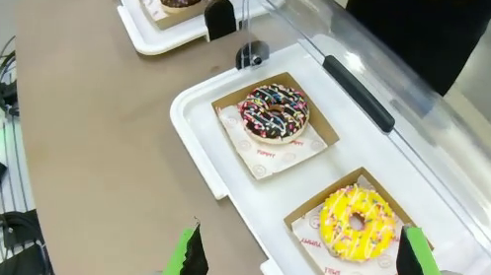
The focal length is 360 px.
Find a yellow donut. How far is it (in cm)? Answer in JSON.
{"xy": [349, 242], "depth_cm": 40.2}
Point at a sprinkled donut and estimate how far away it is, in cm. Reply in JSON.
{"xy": [275, 111], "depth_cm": 48.9}
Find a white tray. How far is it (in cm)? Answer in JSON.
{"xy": [264, 202], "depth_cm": 45.5}
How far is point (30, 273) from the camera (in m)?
0.486
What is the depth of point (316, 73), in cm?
58.0
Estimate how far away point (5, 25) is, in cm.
183.6
